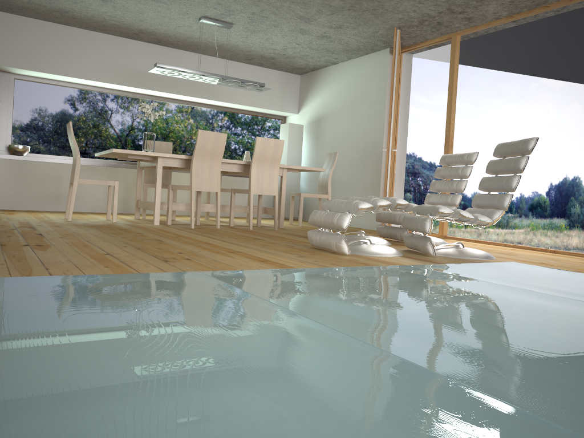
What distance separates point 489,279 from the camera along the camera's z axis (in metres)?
2.84

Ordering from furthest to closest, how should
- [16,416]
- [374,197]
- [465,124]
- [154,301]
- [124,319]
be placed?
[465,124]
[374,197]
[154,301]
[124,319]
[16,416]

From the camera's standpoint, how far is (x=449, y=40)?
6.31 metres

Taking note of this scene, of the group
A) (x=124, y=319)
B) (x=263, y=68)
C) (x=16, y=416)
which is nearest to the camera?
(x=16, y=416)

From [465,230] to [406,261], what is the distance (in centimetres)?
260

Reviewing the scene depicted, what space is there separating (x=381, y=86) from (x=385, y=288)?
16.4 ft

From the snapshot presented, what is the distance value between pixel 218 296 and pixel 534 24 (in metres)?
4.77

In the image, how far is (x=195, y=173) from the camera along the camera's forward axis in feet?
17.2

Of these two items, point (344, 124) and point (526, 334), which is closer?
point (526, 334)

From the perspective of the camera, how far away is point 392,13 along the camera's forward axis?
551 centimetres

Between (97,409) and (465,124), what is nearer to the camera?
(97,409)

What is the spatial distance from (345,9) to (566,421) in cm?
517

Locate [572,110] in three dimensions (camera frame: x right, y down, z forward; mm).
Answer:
(2660, -882, 4797)

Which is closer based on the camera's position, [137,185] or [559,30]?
[559,30]

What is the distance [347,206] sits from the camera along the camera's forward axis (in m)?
3.70

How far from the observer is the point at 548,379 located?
4.01 ft

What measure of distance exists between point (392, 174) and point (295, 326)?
17.8 ft

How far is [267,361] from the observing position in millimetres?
1227

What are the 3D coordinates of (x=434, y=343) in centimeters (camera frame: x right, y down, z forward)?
(41, 41, 147)

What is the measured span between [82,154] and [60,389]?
22.4ft

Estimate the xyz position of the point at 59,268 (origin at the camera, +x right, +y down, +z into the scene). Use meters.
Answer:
(-1.07, 0.30, 2.34)

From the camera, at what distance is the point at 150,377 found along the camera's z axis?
1079 mm

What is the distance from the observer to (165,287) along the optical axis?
6.76ft
